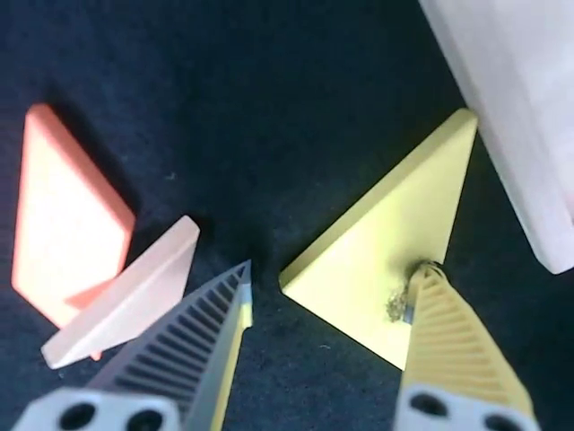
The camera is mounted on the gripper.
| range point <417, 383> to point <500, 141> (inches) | 2 |
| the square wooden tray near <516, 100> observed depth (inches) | 4 |
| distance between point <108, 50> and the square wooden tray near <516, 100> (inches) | 3 |
